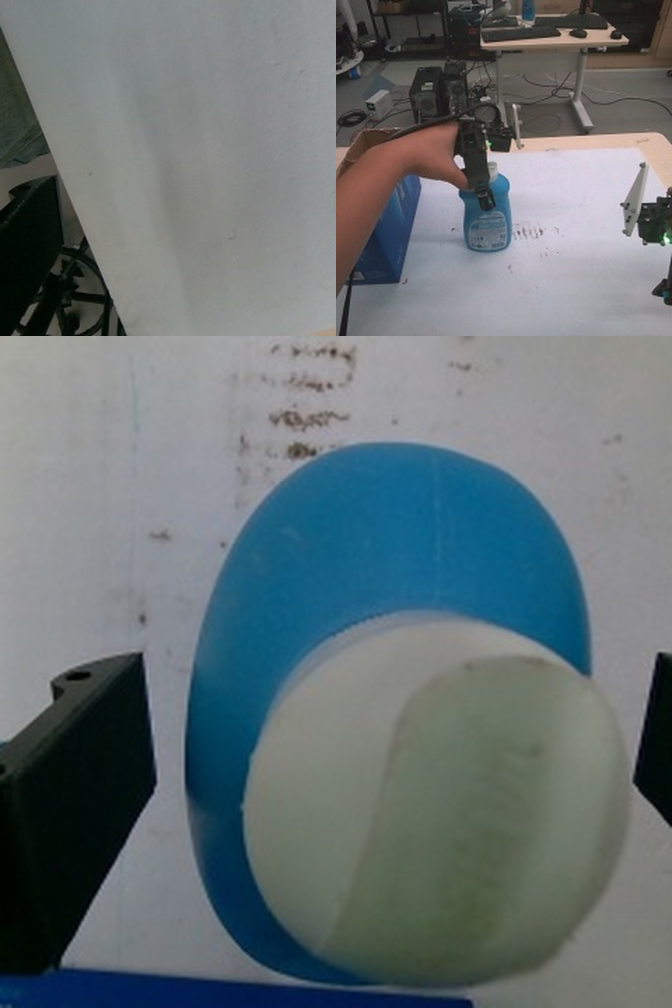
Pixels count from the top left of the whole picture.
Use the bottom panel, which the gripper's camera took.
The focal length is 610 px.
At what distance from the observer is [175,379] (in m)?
0.21

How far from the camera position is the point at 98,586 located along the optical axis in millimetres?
229

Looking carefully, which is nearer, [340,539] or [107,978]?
[340,539]

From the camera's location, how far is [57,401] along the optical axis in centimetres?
21.5

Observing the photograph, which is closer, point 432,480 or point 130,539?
point 432,480

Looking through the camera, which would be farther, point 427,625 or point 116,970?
point 116,970

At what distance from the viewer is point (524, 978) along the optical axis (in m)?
0.27

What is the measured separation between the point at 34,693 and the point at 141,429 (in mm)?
107

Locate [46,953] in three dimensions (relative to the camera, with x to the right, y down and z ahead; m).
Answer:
(-0.035, 0.034, 0.073)

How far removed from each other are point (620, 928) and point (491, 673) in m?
0.28

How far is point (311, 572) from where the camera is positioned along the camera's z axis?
0.218 ft

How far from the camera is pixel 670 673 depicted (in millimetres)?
100

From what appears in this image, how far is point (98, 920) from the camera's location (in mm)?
255

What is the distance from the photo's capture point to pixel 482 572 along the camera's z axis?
6.4 cm

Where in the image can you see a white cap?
(435, 810)

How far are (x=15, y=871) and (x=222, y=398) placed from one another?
191mm

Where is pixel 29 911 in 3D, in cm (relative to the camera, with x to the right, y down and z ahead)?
(-3.6, 2.8, 7.1)

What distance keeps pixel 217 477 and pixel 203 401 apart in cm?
2.6
